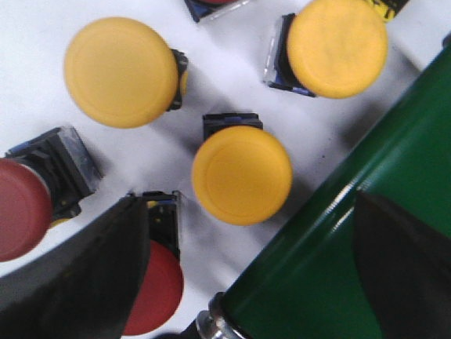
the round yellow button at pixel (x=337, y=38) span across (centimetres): 3.7
